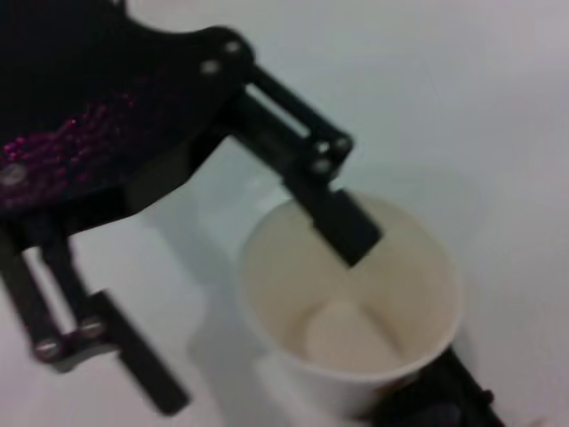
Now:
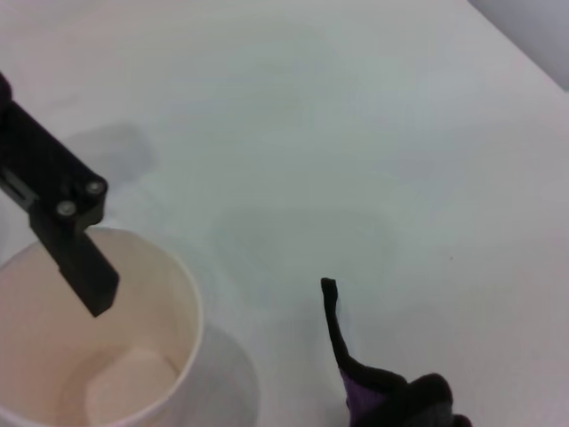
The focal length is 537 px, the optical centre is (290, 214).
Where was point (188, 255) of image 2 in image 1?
hidden
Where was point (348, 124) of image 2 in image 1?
[488, 68]
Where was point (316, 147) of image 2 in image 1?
[454, 93]
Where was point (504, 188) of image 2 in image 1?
out of view
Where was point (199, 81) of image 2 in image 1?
[328, 34]
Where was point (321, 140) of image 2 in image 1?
[459, 86]
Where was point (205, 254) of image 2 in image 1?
hidden
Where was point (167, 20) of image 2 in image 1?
out of view
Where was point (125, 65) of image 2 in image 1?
[255, 24]
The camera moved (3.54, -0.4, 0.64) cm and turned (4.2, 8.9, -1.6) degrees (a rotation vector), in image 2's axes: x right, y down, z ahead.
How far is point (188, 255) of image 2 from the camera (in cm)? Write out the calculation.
In image 1: hidden, so can't triangulate
Depth by eye ≈ 29.9 cm
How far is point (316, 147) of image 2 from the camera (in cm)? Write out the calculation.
In image 1: (454, 93)
Lens distortion: small
Without the rotation = (454, 93) rotated by (-4.2, -8.9, 1.6) degrees = (367, 140)
Disparity in x = 367 − 316 = 51 px
Pixels from centre = 367 − 290 = 77 px
Depth = (focal length × move right − pixels from centre × move ahead) ÷ disparity = (537 × 3.54 − 77 × 0.64) ÷ 51 = (1900.98 − 49.28) ÷ 51 = 1851.7 ÷ 51 = 36.3 cm
